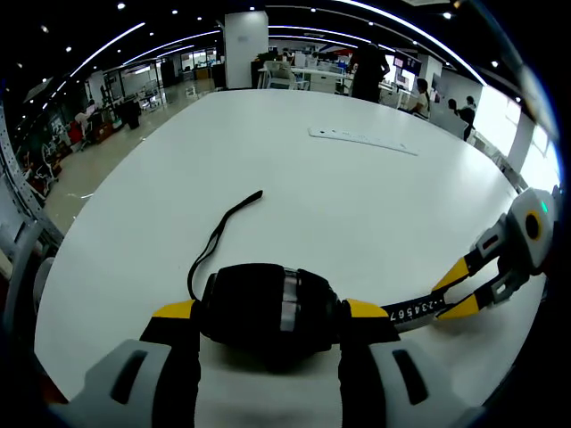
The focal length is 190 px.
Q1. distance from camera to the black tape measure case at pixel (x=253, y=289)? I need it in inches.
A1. 3.3 inches

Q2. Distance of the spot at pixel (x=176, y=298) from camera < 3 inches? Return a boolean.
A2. false

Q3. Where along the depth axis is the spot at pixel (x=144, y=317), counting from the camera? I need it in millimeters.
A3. 129 millimeters

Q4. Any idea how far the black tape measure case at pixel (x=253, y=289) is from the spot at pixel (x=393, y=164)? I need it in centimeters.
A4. 37.3 centimeters

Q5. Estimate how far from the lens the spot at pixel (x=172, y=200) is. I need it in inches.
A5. 9.3 inches

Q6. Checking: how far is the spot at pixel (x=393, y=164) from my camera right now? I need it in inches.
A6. 12.8 inches

